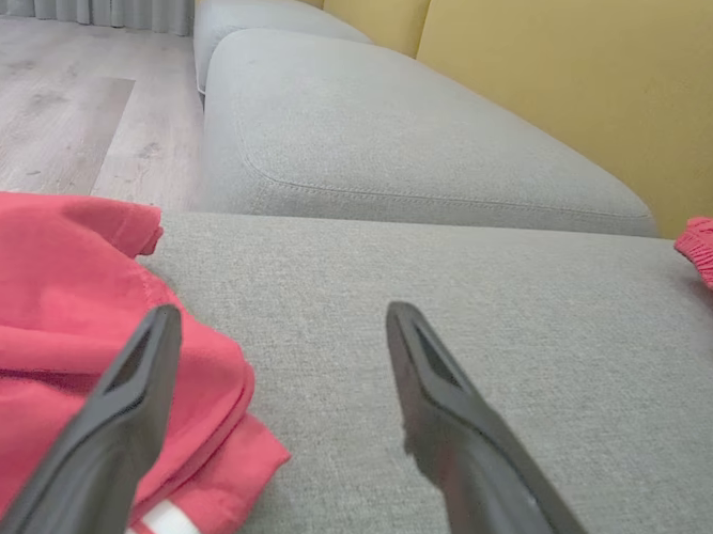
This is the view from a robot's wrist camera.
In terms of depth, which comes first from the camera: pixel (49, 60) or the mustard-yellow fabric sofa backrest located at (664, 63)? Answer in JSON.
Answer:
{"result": "mustard-yellow fabric sofa backrest located at (664, 63)"}
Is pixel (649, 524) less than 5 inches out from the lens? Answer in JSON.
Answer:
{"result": false}
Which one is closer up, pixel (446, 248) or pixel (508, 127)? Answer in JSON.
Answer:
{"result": "pixel (446, 248)"}
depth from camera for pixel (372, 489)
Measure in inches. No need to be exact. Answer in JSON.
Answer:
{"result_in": 7}
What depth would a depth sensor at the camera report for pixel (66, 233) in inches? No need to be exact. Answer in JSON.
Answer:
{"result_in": 8}
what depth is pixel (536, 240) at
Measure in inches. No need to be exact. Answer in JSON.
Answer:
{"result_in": 17}
